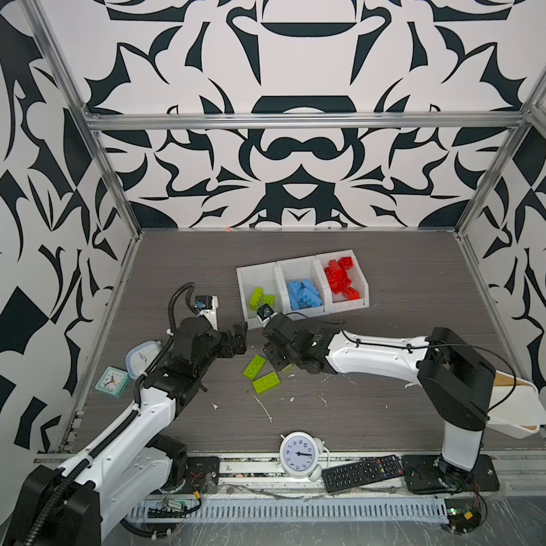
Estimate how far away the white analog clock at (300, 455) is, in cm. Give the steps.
Actual span: about 9.3 cm
Endpoints: (278, 453), (321, 457)
Span in the image = sqrt((321 - 278)^2 + (457 - 453)^2) = 43 px
Focal length: about 340 px
Distance from the camera = focal length * actual span / span in the image = 340 * 9.3 / 43 = 73.5 cm
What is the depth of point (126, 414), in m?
0.52
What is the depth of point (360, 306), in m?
1.00
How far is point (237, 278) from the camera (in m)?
1.01
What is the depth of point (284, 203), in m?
1.19
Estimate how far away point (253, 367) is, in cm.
91.1
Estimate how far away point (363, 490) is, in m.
0.74
